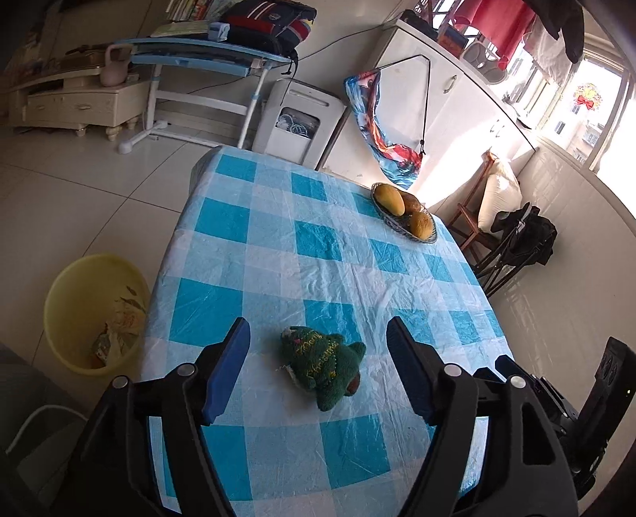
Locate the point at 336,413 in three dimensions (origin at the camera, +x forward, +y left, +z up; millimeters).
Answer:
(160, -15, -118)

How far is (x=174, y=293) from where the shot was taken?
16.9 centimetres

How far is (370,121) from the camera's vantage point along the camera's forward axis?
988 millimetres

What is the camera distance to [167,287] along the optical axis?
0.553ft

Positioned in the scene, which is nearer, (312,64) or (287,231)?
(287,231)

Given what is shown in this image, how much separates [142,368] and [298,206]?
257 millimetres

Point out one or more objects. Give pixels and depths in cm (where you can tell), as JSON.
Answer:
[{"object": "green plush toy", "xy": [322, 367], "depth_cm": 15.9}, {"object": "blue-and-white checked tablecloth", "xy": [318, 245], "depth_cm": 28.1}, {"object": "yellow bin", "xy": [94, 314]}]

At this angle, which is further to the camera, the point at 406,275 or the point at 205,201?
the point at 406,275

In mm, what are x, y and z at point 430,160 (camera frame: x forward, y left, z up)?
(1170, -625, 538)

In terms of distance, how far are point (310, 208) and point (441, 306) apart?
227 millimetres

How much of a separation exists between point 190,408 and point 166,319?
0.402 feet

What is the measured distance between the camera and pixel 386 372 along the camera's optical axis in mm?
203

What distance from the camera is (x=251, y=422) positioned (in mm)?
133

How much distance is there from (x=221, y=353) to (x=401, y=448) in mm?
180

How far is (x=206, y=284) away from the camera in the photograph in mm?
189

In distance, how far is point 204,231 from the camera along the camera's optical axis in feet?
0.731

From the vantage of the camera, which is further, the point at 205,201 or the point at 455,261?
the point at 455,261

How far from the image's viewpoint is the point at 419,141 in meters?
1.092
